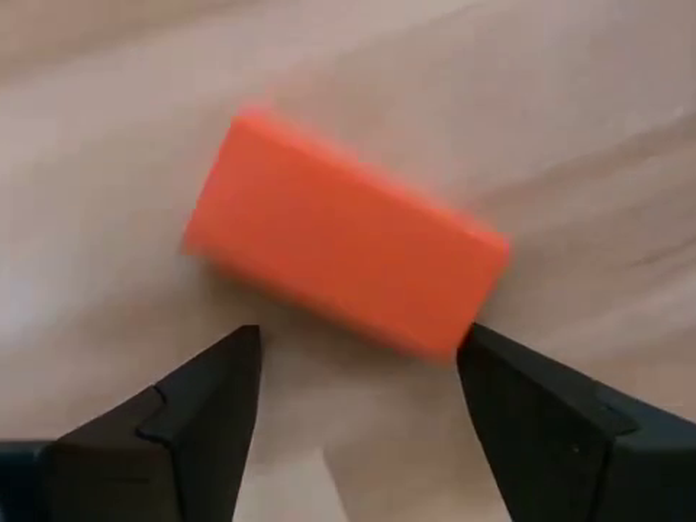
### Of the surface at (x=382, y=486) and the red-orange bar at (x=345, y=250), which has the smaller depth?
Closer: the red-orange bar at (x=345, y=250)

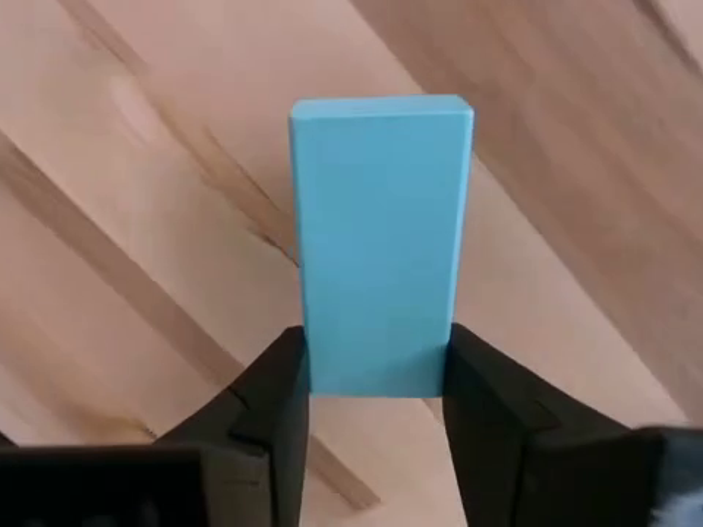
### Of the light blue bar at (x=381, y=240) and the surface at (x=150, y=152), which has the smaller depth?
Closer: the light blue bar at (x=381, y=240)

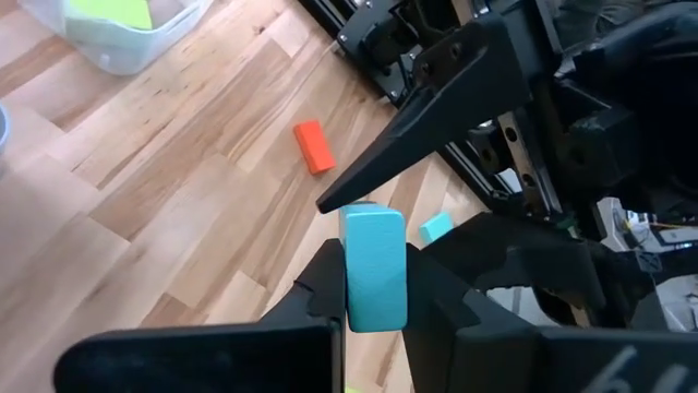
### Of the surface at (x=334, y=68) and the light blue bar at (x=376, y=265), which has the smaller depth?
Closer: the light blue bar at (x=376, y=265)

